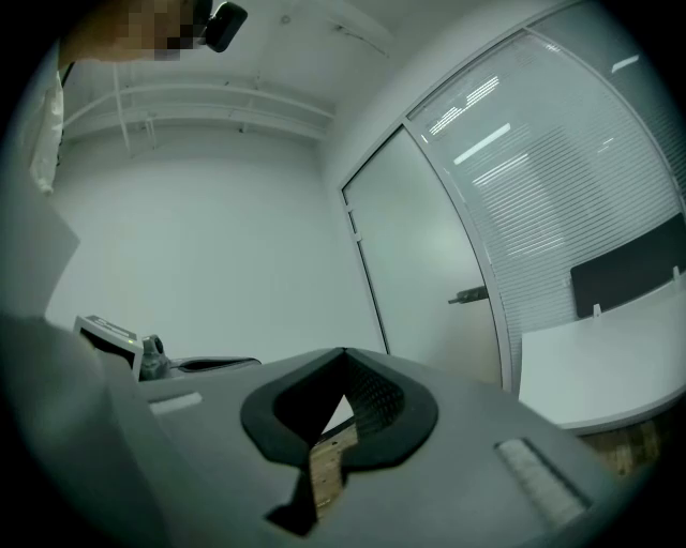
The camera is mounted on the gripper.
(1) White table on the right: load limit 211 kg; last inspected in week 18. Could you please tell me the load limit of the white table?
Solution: 211 kg
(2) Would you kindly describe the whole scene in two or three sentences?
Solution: The wide, rounded view looks across a pale room with white walls and exposed pipes or beams near the ceiling. On the right are a frosted door with a handle, a glass partition with horizontal stripes, and a white table with a dark panel on it. Grey gripper parts fill the foreground, and a small device with a screen-like front sits on the left.
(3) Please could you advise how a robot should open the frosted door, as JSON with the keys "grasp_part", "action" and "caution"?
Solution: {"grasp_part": "the handle", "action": "grip the handle, try turning it gently, then ease the door along the way it gives", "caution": "avoid knocking or pressing hard on the frosted panel"}
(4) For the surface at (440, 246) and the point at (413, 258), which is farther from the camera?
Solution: point at (413, 258)
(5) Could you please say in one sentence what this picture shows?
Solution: It shows a fisheye view, from behind a grey gripper with a dark opening, of a white room with a frosted door and a striped glass partition.
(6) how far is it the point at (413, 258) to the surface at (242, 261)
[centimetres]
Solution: 124.8
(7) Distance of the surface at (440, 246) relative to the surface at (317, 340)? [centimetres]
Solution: 112.4
